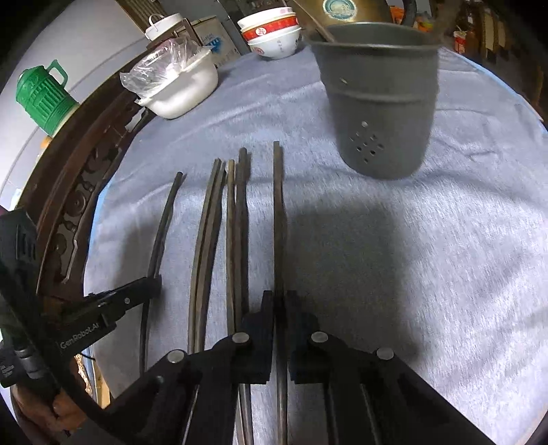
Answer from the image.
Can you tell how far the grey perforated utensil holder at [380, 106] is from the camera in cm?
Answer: 8.1cm.
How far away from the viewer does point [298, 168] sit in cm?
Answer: 16.6cm.
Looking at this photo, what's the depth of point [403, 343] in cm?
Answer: 9.4cm.
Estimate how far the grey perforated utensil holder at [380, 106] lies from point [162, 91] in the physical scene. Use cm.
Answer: 36.4cm.
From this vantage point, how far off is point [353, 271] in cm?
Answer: 12.1cm.
